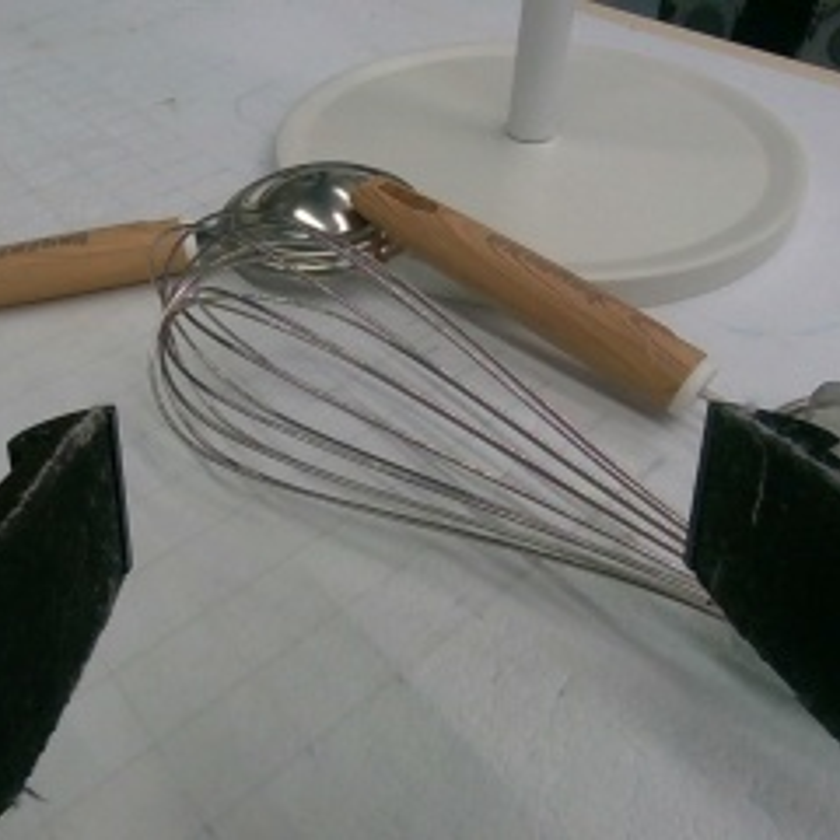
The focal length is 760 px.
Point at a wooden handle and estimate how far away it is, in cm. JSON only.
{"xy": [603, 334], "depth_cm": 20.4}
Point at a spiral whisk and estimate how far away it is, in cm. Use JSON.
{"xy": [327, 383], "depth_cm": 22.7}
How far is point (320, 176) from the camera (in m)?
0.280
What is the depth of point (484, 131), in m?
0.315
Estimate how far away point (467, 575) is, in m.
0.179
